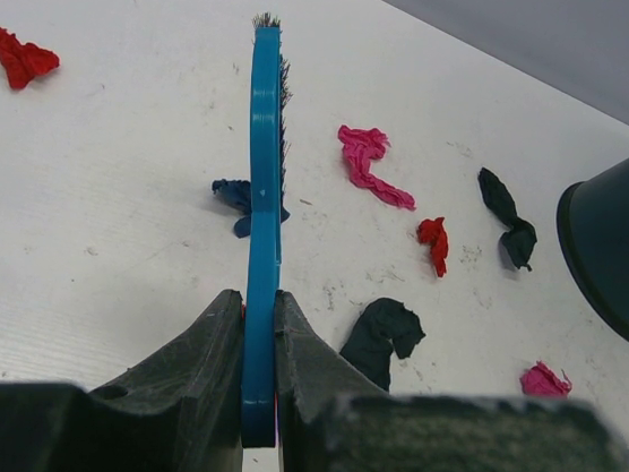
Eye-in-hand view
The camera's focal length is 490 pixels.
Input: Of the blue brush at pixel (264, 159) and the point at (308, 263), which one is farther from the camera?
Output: The point at (308, 263).
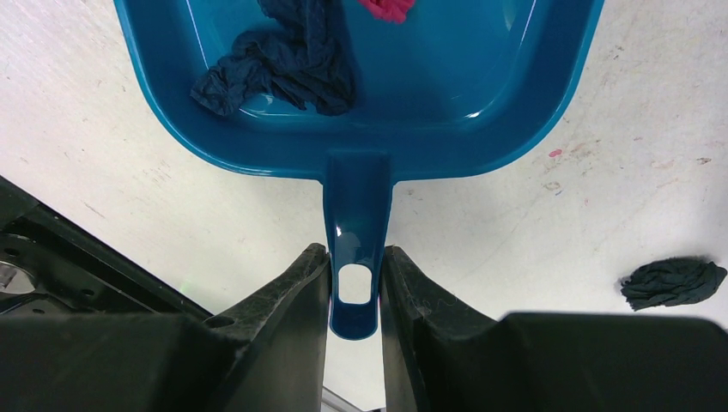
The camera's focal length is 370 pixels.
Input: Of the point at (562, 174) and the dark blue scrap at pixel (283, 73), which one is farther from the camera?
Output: The point at (562, 174).
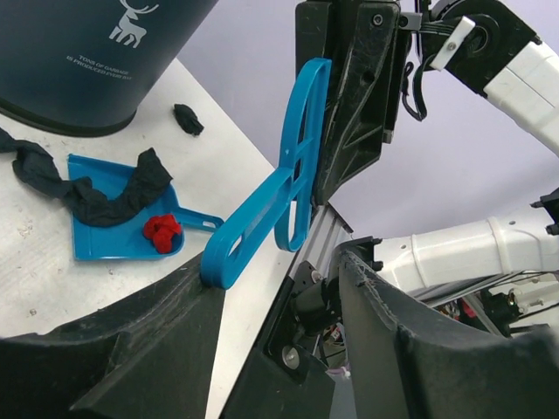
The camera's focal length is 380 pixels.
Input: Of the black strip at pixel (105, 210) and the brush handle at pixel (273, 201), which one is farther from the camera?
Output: The black strip.
